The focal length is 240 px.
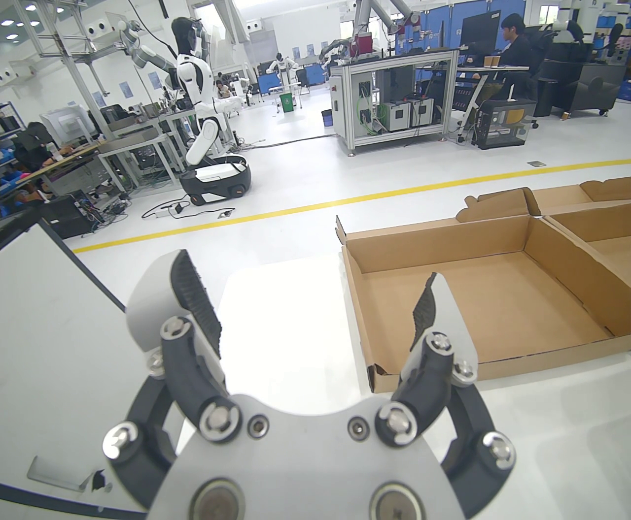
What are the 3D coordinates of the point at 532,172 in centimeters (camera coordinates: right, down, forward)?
(195.6, -79.8, 192.9)

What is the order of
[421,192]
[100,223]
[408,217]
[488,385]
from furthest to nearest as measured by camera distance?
[100,223] > [421,192] > [408,217] > [488,385]

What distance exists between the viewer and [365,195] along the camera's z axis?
2074 mm

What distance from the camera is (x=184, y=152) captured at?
10.519 feet

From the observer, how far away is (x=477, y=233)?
0.387 meters

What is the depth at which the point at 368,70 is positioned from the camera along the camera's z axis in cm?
237.5

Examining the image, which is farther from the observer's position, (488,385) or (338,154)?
(338,154)

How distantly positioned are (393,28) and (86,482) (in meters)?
4.243

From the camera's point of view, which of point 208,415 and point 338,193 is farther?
point 338,193

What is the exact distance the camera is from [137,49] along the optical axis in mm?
2299

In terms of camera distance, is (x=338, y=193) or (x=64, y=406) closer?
(x=64, y=406)

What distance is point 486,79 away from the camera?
2.268m

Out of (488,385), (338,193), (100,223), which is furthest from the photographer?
(100,223)

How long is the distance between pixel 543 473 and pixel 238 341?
37.7 cm

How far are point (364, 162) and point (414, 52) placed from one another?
137.7cm

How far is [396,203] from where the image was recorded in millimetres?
1890

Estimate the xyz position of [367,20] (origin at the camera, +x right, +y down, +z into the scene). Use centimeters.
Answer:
(66.1, -273.2, 246.9)

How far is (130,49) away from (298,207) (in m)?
2.685

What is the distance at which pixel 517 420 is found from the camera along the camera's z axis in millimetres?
220

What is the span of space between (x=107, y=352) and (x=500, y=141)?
137.84 inches

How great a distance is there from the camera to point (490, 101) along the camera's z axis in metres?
2.249

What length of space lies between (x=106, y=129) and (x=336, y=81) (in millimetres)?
3221

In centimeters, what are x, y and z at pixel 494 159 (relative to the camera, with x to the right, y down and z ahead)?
(180.3, -100.2, 218.2)
